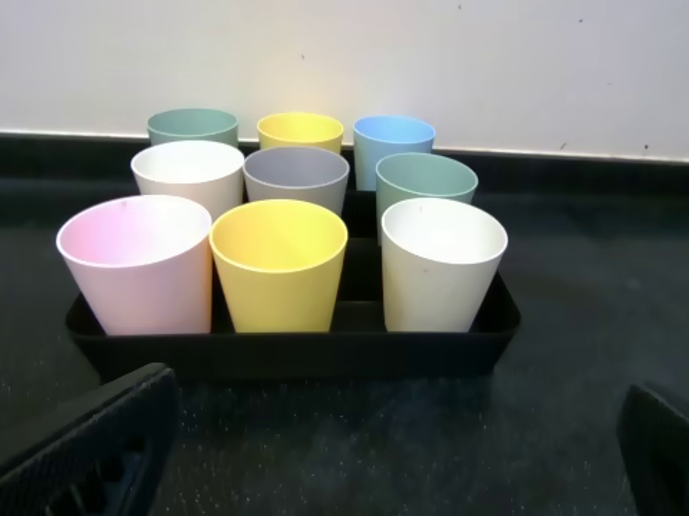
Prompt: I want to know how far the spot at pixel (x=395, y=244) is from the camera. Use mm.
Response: Depth: 251 millimeters.

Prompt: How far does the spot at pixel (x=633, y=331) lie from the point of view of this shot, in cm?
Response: The spot at pixel (x=633, y=331) sits about 33 centimeters away.

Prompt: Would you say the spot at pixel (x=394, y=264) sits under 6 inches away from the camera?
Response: No

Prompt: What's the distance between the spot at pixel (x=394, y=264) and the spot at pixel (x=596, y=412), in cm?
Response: Just about 15 centimeters.

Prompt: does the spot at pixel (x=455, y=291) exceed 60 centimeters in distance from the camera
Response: No

